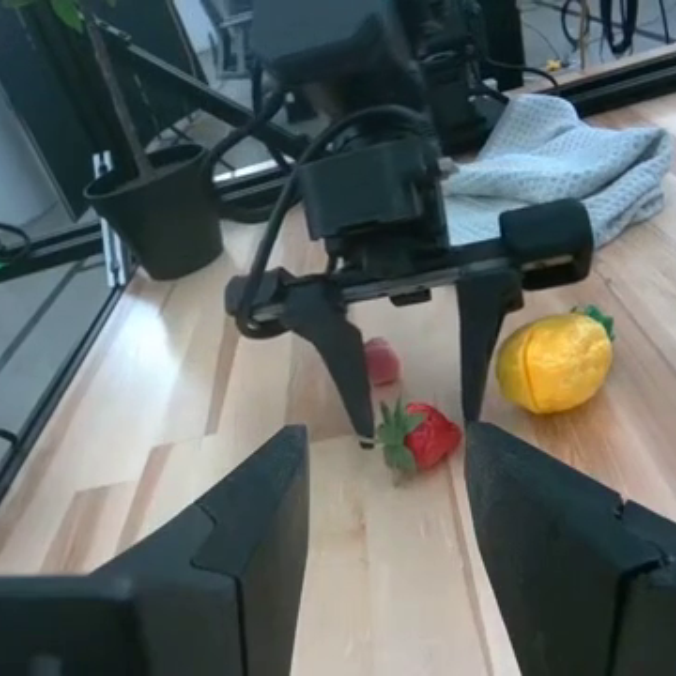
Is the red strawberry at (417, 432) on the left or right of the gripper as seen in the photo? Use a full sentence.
To reach the red strawberry at (417, 432), the hand has to go right.

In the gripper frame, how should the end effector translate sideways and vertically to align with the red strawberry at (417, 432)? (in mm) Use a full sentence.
Aligning the claw with the red strawberry at (417, 432) in the gripper frame takes 31 millimetres to the right and 89 millimetres down.

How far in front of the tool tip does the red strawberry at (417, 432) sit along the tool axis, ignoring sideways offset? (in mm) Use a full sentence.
Moving straight along its axis, the tool tip reaches the level of the red strawberry at (417, 432) after 165 millimetres.

